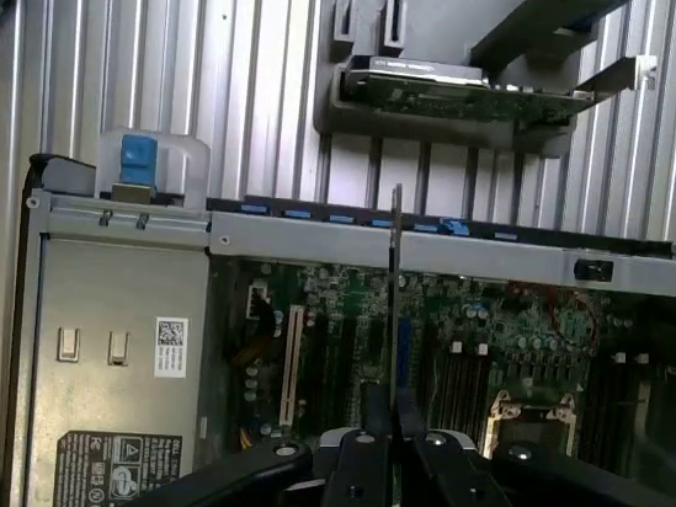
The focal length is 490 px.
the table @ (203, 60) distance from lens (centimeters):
36
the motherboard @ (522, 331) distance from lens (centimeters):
38
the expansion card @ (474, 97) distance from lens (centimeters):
31
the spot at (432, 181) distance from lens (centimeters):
38
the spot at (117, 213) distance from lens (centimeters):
20
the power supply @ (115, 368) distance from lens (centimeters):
20
